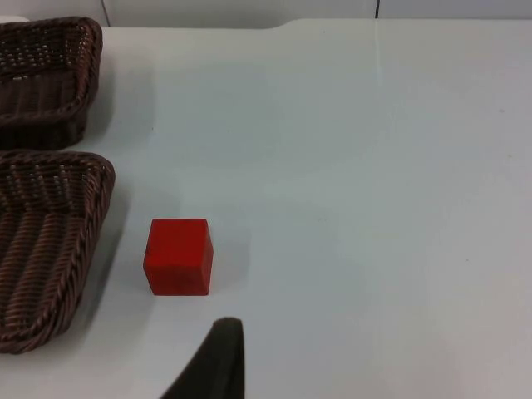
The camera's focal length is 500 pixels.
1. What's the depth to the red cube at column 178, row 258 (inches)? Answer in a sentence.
From the viewpoint of this photo, the red cube at column 178, row 258 is 16.3 in away.
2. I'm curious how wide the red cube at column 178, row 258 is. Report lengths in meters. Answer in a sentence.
The span of the red cube at column 178, row 258 from edge to edge is 0.060 m.
